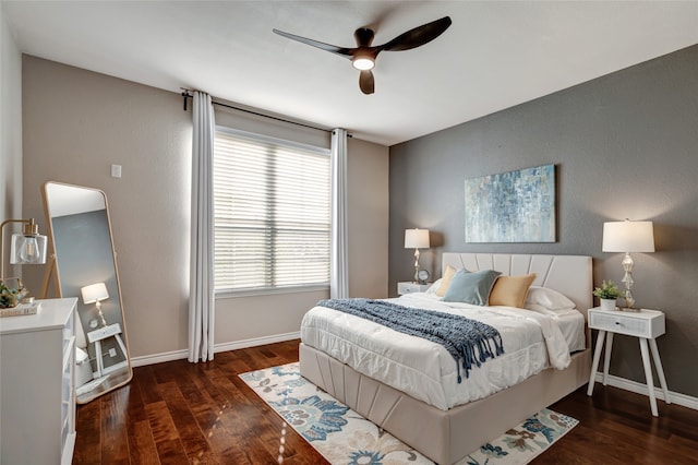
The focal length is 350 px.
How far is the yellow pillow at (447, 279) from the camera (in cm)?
391.2
